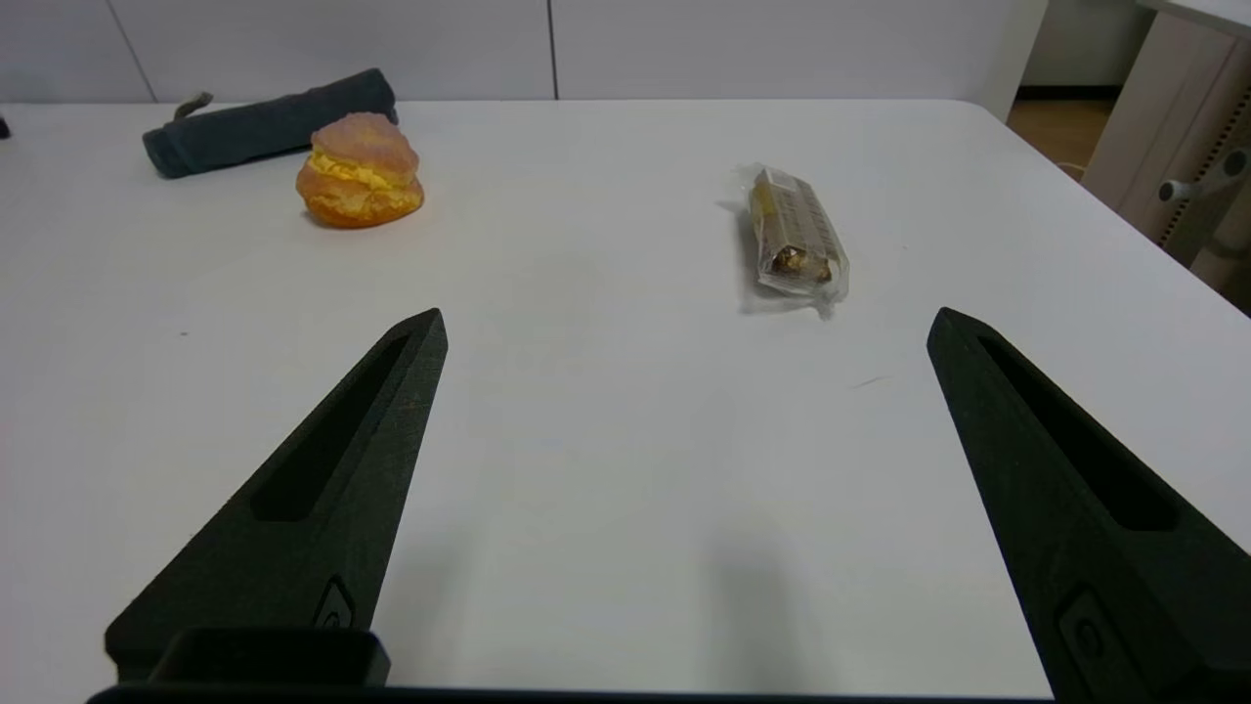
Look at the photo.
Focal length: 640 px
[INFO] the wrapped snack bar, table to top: 0.035 metres
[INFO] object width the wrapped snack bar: 0.043 metres
